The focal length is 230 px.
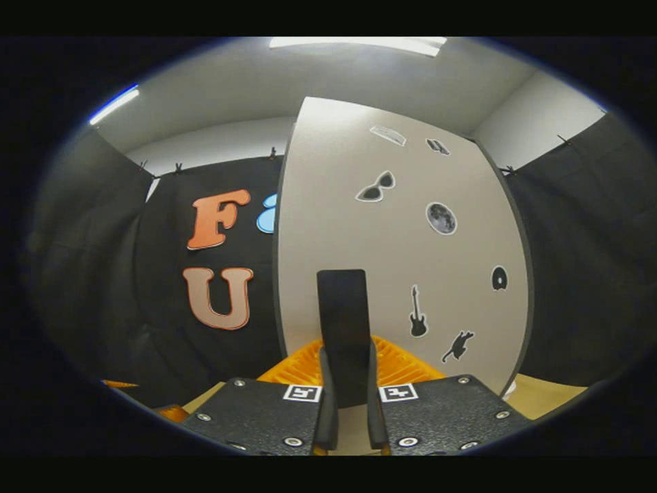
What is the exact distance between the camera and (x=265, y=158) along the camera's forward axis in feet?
2.964

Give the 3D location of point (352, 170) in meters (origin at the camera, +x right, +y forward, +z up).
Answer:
(0.024, 0.218, 0.092)

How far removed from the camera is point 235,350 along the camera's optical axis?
71.9 cm

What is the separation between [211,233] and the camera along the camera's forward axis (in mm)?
791

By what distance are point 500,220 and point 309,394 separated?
1.079 ft

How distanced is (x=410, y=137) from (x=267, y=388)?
337 millimetres

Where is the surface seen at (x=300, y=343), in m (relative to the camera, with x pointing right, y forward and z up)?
(-0.023, 0.146, -0.081)

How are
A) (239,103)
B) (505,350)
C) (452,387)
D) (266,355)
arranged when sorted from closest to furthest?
(452,387)
(505,350)
(266,355)
(239,103)

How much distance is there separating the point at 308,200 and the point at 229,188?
2.619ft

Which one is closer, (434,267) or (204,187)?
(434,267)

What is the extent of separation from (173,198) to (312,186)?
964 millimetres

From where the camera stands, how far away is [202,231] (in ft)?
2.588

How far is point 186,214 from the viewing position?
800 millimetres

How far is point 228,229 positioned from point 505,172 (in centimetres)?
156.8

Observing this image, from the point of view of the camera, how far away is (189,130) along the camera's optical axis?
5.178 ft

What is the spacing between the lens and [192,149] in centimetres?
151.3

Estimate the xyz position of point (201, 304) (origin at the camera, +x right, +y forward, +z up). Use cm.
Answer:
(-51.6, 73.9, -25.5)

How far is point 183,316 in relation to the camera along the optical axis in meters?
0.722

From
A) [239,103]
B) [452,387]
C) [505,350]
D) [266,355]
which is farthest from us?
[239,103]

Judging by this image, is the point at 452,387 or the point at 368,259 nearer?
the point at 452,387

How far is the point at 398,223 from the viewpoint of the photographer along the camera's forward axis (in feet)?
0.676

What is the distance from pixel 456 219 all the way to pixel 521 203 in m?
1.152
